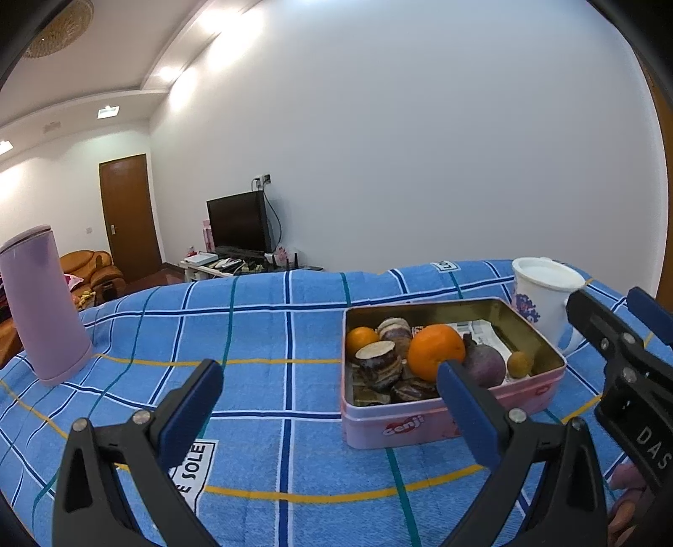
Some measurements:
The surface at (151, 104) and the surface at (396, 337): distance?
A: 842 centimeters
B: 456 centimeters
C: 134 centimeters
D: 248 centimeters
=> B
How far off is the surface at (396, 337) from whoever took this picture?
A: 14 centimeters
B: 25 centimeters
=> B
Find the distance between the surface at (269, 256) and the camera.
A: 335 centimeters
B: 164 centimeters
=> B
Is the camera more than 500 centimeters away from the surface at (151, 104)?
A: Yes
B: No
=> B
